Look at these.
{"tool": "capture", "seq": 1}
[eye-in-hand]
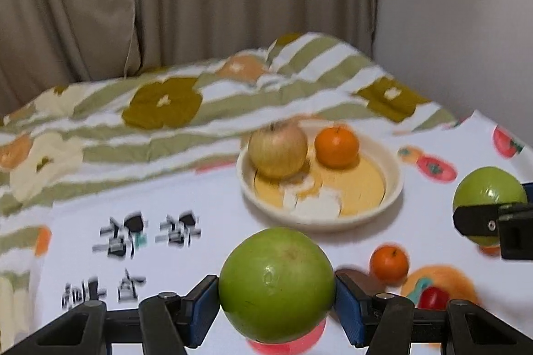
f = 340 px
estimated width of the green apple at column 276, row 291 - 4.8 centimetres
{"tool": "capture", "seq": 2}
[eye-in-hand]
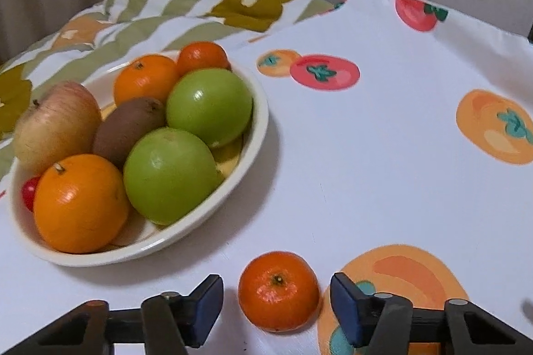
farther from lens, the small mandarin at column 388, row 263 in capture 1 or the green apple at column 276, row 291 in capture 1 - the small mandarin
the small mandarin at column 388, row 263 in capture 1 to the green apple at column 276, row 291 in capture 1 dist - 20.6 centimetres
